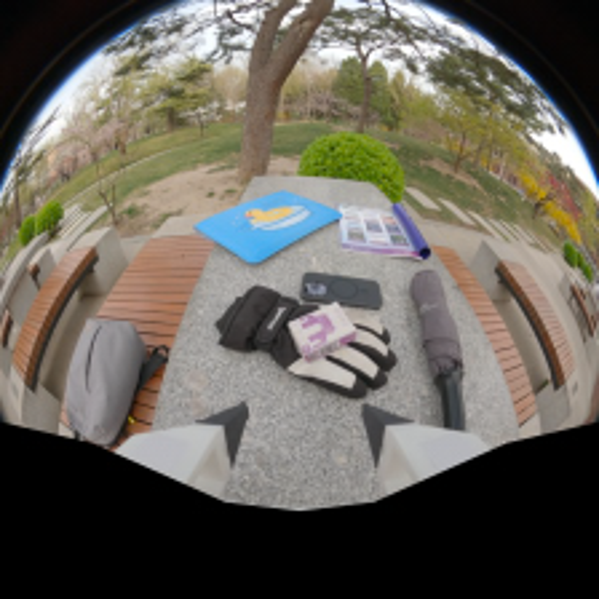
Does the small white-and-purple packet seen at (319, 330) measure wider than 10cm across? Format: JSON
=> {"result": false}
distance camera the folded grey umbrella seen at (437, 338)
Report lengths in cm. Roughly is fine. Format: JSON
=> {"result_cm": 30}
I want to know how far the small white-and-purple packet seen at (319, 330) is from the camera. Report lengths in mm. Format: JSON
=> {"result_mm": 292}
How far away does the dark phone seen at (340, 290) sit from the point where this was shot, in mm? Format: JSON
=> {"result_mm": 416}
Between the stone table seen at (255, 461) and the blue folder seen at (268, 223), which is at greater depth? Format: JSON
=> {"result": "blue folder"}
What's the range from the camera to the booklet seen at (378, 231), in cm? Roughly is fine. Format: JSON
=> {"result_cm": 60}
